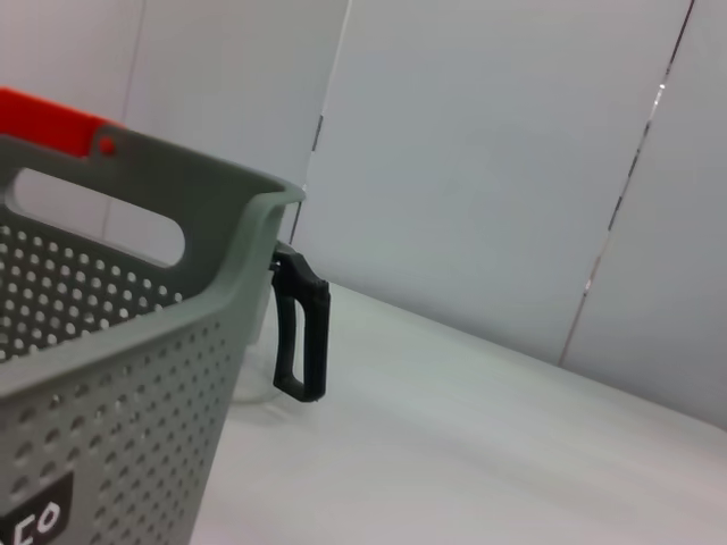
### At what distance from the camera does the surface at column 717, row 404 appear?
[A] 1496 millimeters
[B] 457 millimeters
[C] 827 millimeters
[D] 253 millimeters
[C] 827 millimeters

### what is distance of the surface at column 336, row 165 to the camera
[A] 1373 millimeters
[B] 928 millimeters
[B] 928 millimeters

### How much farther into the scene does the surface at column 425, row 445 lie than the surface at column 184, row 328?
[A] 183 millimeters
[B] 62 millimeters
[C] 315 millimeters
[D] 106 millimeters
[C] 315 millimeters

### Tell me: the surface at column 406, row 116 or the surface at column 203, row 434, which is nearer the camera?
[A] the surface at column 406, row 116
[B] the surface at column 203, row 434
[B] the surface at column 203, row 434

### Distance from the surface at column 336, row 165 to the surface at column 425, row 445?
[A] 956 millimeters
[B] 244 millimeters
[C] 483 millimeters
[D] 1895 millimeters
[C] 483 millimeters

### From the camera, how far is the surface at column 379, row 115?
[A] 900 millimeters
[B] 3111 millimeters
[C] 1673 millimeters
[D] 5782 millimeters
[A] 900 millimeters

